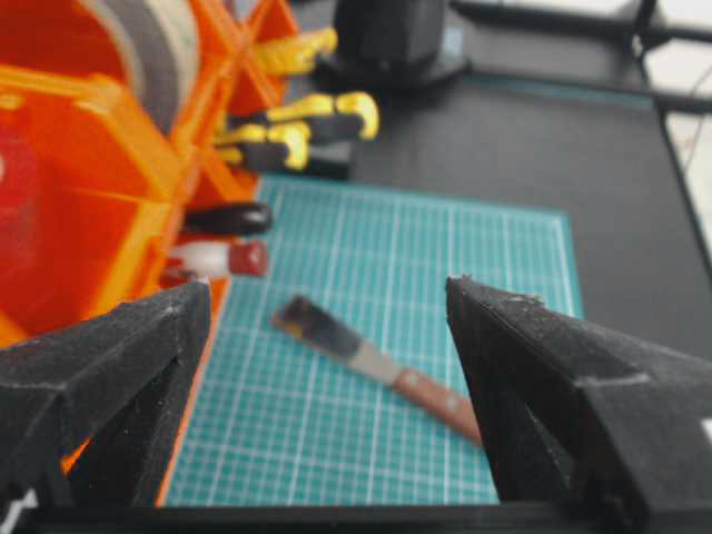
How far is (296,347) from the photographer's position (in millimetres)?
527

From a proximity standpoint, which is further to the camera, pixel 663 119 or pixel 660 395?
pixel 663 119

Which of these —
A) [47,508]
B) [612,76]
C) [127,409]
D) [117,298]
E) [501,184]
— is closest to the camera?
[47,508]

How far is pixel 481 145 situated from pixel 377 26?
7.48 inches

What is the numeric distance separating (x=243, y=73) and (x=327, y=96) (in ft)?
1.183

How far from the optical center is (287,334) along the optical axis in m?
0.535

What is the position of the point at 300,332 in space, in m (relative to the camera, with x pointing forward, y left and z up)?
(0.530, 0.032, -0.052)

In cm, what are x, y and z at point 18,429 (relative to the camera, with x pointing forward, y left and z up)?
(8.7, 4.0, -2.1)

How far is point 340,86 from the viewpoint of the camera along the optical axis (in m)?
0.822

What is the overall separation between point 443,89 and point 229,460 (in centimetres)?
55.3

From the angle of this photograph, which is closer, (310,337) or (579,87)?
(310,337)

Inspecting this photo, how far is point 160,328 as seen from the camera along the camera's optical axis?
12.4 centimetres

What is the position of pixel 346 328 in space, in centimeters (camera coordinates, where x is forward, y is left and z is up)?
(53.7, -0.2, -5.0)

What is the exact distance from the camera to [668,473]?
0.090 meters

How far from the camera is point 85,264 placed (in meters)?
0.300

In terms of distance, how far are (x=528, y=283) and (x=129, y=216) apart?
0.399 m

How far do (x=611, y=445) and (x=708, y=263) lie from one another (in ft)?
2.203

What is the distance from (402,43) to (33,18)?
21.24 inches

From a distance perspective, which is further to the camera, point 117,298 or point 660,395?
point 117,298

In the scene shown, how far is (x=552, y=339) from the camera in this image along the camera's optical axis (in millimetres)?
114

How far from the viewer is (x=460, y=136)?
2.563 feet

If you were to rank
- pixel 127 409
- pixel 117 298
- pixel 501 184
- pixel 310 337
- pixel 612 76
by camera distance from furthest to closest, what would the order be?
pixel 612 76, pixel 501 184, pixel 310 337, pixel 117 298, pixel 127 409

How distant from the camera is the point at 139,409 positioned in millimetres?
133
